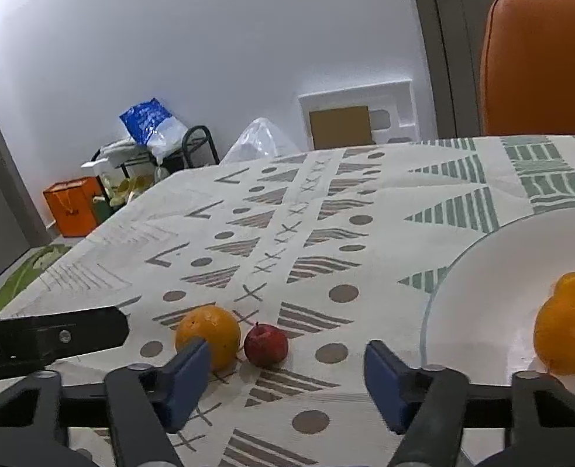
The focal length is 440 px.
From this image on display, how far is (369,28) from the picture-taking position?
148.2 centimetres

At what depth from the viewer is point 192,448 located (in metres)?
0.20

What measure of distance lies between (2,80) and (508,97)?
9.063 feet

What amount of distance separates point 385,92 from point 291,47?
0.41 m

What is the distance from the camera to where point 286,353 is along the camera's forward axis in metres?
0.24

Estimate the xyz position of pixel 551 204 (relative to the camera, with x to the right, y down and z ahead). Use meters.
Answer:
(0.201, -0.023, 0.290)

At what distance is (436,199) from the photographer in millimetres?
343

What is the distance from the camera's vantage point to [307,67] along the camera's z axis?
1647 millimetres

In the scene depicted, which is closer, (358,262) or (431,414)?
(431,414)

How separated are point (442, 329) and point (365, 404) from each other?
53 mm

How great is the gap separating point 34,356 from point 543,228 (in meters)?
0.26

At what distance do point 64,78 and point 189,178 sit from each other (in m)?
1.99

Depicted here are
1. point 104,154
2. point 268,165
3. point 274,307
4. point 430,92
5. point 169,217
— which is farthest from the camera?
point 104,154

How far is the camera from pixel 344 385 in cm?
21.4

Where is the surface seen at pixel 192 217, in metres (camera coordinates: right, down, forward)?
(-0.099, -0.017, 0.451)

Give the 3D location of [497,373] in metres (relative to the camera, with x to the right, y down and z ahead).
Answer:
(0.098, 0.065, 0.180)

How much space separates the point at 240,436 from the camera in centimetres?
20.1

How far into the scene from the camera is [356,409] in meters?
0.20

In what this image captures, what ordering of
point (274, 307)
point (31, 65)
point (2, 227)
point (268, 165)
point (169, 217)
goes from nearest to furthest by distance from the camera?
point (274, 307) → point (169, 217) → point (268, 165) → point (31, 65) → point (2, 227)

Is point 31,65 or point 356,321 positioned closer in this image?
point 356,321

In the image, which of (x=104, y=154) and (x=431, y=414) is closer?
(x=431, y=414)

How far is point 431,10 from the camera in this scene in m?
1.36

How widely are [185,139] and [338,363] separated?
66.61 inches
